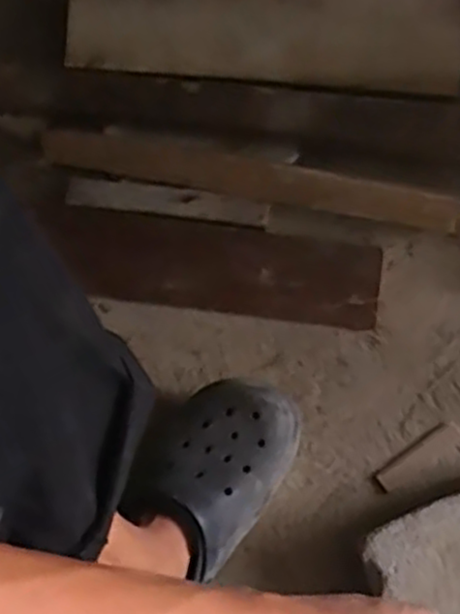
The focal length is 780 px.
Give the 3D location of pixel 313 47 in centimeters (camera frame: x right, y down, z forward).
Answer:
(9.0, -27.7, 86.0)

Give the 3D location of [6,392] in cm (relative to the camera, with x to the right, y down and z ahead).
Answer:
(-11.1, 4.3, 38.9)

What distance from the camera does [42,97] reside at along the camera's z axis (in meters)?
0.85

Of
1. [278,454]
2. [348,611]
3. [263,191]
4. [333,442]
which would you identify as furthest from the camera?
[263,191]

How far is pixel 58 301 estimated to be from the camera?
44.0 centimetres

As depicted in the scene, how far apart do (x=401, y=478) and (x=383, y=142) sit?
35.3 cm

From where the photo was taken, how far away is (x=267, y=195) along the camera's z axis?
80.9 centimetres

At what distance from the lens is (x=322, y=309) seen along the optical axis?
2.497 feet

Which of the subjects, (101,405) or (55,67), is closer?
(101,405)

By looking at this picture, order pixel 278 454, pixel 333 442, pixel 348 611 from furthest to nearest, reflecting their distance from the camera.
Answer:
pixel 333 442 > pixel 278 454 > pixel 348 611

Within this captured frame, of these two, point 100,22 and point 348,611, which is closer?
point 348,611

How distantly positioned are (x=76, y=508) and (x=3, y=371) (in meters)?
0.14

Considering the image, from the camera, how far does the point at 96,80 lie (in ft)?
2.79

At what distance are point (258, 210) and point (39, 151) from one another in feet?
0.78

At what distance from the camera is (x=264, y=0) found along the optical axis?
2.782 feet

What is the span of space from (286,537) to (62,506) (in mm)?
289

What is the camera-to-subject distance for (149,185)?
816 millimetres

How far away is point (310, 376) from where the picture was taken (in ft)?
2.48

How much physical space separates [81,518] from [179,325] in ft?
1.04

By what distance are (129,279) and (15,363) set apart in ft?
1.32

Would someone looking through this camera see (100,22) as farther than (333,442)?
Yes

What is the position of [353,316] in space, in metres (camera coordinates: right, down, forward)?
(0.122, 0.010, 0.762)

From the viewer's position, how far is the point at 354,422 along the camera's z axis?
2.402 feet
